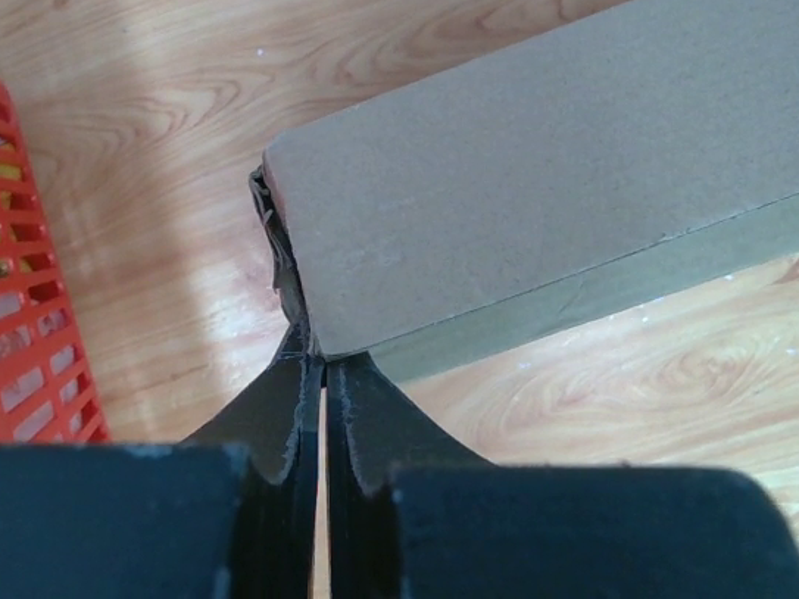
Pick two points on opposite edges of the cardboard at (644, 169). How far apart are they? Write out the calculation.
True span ≈ 6.7 cm
Edge pixels: (593, 17), (684, 287)
Span in the image = √((684 - 593)² + (287 - 17)²) = 285 px
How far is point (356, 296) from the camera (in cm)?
13.3
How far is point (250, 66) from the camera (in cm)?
32.0
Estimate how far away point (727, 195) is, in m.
0.131
